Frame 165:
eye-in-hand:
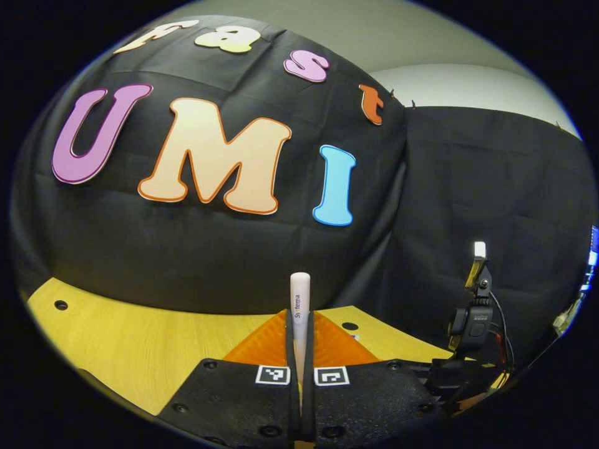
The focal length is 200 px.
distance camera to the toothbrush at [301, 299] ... 13 centimeters
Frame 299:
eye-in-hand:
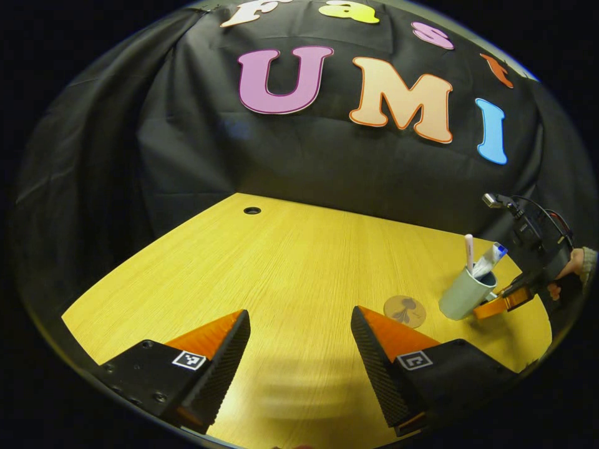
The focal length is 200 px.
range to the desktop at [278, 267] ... 37 centimeters
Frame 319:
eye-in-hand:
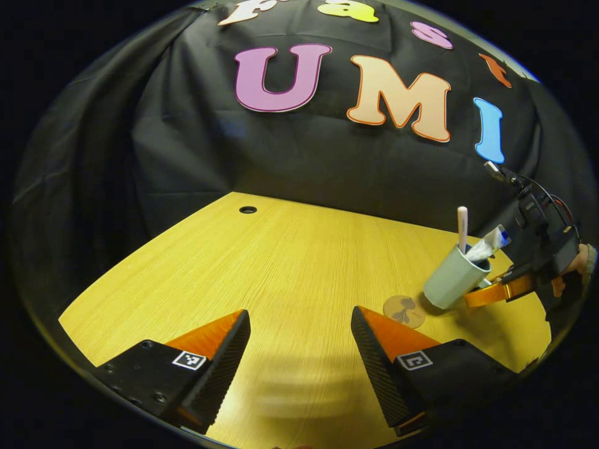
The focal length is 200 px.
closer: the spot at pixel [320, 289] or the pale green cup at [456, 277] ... The pale green cup at [456, 277]
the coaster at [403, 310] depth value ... 29 centimeters
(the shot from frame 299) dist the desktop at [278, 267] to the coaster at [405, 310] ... 25 centimeters
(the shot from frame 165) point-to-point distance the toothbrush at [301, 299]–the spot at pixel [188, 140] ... 44 centimeters
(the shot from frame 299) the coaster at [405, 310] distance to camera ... 29 centimeters
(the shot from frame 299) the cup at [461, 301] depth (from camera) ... 25 centimeters
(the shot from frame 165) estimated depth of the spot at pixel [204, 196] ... 41 centimeters
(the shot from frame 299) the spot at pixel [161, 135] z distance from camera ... 51 centimeters
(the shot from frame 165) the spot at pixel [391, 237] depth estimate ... 76 centimeters
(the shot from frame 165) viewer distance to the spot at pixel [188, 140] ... 36 centimeters
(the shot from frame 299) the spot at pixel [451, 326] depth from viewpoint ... 24 centimeters
